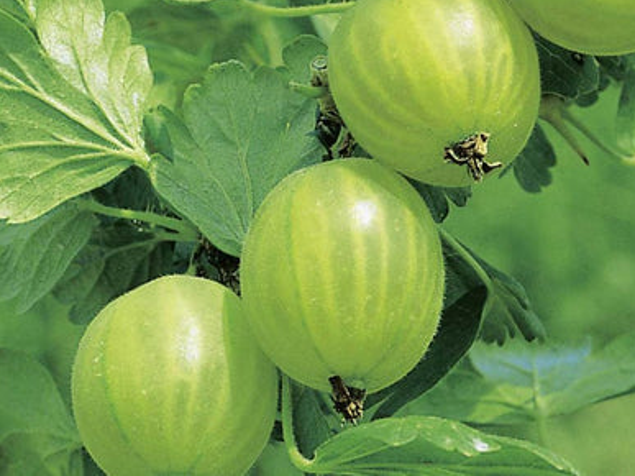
**Question:** How far is the gooseberry at [343, 276] from where the picture was taken? Report lengths in inches. Round it. Write numbers in words.
**Answer:** seven inches

